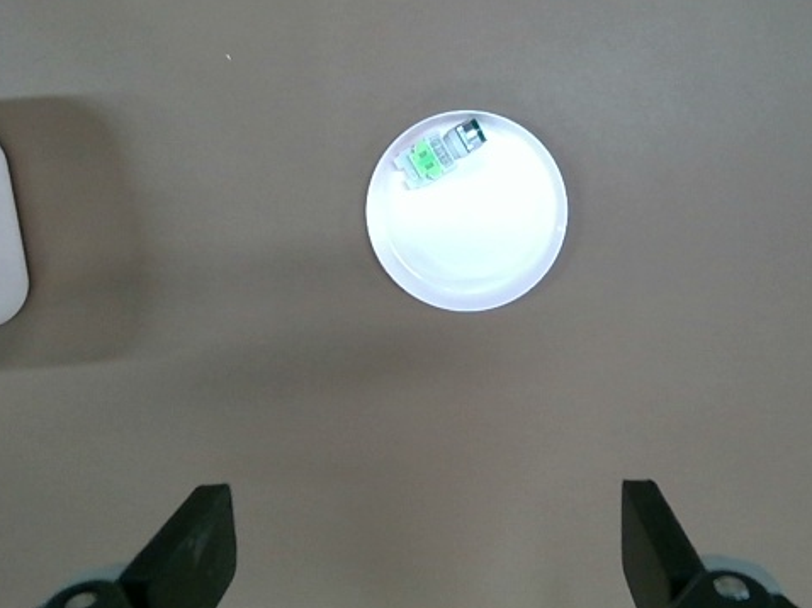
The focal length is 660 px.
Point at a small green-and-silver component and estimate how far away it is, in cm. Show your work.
Location: (430, 158)
Endpoints: (405, 174), (482, 128)
Size in the image = sqrt((482 - 405)^2 + (174 - 128)^2) = 90 px
Real size ≈ 8.1 cm
Depth = focal length * real size / size in the image = 660 * 8.1 / 90 = 59.4 cm
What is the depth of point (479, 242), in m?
0.622
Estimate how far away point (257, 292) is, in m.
0.636
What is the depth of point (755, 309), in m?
0.630
